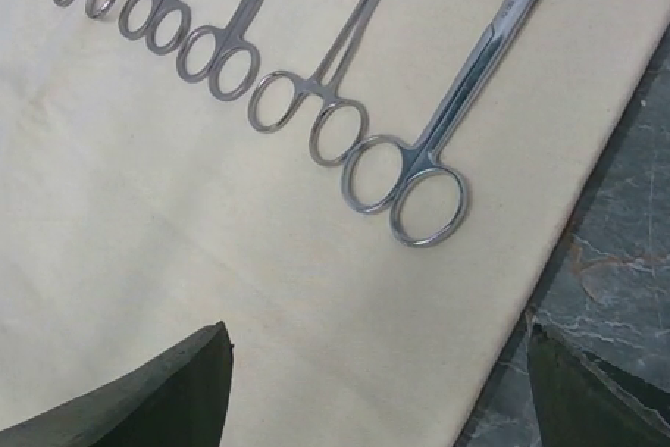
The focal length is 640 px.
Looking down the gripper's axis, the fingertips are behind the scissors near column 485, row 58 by 12 centimetres.
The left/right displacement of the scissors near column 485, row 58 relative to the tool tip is 4 centimetres to the right.
